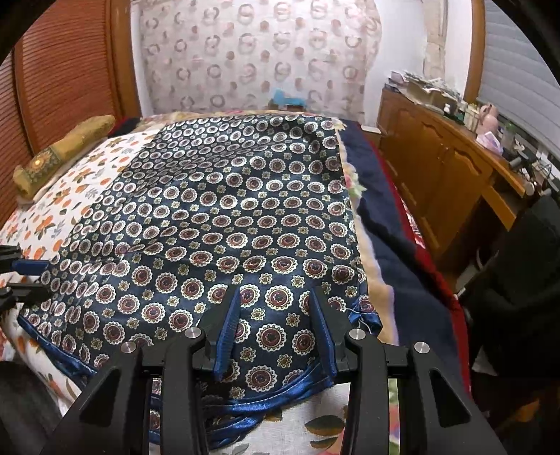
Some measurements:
**Estimate the distance from the camera to point [99, 169]. Round it.**
29 cm

**Estimate the distance from the camera to the wooden cabinet located at [434, 183]. Round it.**
107 cm

**Estimate the distance from the camera to point [361, 304]. Round it.**
14 cm

